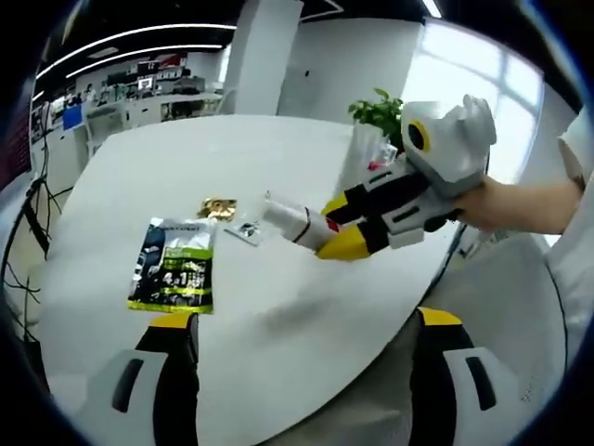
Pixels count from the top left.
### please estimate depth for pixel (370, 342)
20.1 centimetres

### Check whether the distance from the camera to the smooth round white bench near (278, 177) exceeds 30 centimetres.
yes

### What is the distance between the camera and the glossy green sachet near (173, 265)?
21.6 centimetres

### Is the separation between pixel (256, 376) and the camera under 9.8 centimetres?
no

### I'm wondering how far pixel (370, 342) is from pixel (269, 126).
95.0 centimetres

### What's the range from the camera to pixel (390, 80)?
188.9 centimetres

